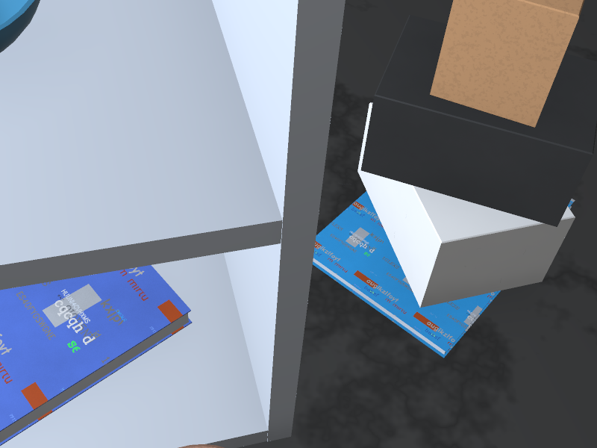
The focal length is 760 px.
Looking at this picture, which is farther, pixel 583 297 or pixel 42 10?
pixel 583 297

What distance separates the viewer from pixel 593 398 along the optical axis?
568 mm

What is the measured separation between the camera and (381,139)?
21.47 inches

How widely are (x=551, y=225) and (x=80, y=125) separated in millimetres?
341

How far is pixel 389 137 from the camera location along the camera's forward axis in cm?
54.2

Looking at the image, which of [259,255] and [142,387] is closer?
[259,255]

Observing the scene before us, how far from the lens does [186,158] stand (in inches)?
14.58

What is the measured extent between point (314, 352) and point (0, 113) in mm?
296

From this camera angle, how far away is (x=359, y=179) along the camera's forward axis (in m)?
0.70

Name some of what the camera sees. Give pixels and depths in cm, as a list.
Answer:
- box (478, 139): 51.6 cm

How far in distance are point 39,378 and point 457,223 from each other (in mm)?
309

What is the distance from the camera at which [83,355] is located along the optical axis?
1.728 feet

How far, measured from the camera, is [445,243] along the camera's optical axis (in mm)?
538

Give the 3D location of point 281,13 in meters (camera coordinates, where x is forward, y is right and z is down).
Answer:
(0.286, -0.006, -0.079)

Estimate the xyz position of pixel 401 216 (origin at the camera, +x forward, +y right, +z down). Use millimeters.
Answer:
(603, 81, -6)

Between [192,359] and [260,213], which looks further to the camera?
[192,359]

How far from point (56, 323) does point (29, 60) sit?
20.7 centimetres

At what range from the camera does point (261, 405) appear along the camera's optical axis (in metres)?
0.53
